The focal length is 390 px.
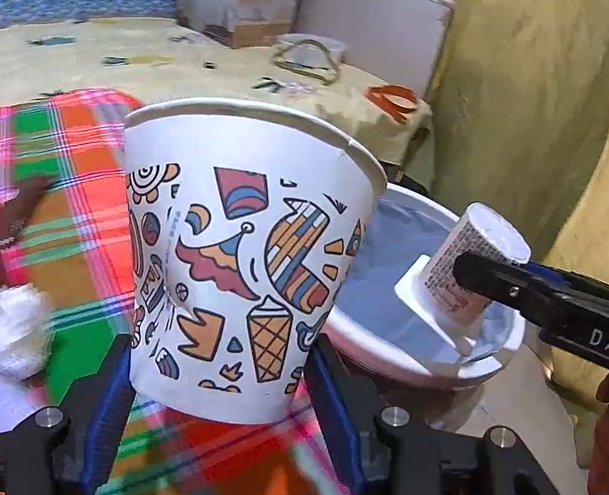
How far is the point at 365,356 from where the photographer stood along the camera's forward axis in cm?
22.5

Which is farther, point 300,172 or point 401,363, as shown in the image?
point 401,363

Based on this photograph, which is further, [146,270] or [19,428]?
[146,270]

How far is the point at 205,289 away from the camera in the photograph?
0.08 metres

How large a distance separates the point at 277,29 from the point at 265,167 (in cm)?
142.8

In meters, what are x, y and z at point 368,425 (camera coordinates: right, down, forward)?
(0.016, 0.039, 0.078)

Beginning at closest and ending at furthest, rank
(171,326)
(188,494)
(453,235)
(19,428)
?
(19,428), (171,326), (188,494), (453,235)

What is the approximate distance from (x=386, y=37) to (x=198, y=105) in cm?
126.7

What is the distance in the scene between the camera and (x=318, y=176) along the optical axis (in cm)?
9.5

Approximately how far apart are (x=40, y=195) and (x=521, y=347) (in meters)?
1.31

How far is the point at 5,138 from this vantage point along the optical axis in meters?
0.29

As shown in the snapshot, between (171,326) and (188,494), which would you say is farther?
(188,494)

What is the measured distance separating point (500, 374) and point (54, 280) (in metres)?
1.13

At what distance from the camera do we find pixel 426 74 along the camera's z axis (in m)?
1.08

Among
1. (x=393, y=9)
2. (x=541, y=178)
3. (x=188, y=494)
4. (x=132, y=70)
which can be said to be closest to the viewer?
(x=188, y=494)

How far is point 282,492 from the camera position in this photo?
0.15 m

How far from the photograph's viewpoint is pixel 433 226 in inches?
16.12

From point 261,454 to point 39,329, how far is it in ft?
0.39

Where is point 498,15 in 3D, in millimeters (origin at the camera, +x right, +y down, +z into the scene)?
(560, -602, 808)

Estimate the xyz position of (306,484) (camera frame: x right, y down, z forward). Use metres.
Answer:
(0.006, 0.109, 0.155)

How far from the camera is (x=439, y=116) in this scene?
109.3 cm

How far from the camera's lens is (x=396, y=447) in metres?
0.07

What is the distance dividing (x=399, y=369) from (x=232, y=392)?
6.37 inches
